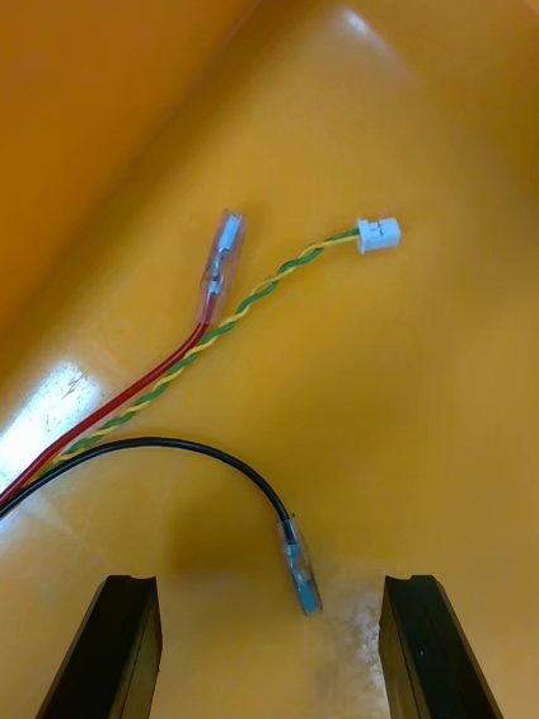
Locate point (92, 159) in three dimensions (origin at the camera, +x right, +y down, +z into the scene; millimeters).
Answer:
(-32, -36, 90)

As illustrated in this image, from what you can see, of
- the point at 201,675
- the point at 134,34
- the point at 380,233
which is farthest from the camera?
the point at 201,675

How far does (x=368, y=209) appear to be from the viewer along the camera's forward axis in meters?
0.104

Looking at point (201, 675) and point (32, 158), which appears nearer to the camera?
point (32, 158)

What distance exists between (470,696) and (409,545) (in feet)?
0.137

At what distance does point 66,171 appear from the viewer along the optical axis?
0.283 feet

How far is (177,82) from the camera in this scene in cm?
9.4

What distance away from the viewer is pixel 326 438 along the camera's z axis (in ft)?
0.368

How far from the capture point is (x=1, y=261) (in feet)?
0.293

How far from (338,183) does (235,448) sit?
61mm

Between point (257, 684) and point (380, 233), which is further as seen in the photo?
point (257, 684)

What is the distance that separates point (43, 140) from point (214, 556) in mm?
92

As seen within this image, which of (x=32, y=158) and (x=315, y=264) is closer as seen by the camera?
(x=32, y=158)

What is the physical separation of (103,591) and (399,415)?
71 mm

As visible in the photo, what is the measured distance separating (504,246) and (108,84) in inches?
3.24

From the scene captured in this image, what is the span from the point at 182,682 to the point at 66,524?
0.049m

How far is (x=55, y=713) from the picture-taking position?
7.4 centimetres

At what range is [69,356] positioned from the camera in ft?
0.359

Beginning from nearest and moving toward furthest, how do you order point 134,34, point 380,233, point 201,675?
1. point 134,34
2. point 380,233
3. point 201,675

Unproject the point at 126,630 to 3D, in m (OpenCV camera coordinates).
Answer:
(-0.025, 0.048, 0.089)

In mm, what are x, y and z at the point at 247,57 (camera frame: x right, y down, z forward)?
(-4, -60, 98)

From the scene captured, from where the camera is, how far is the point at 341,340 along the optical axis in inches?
4.27

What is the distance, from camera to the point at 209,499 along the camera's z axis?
115 millimetres
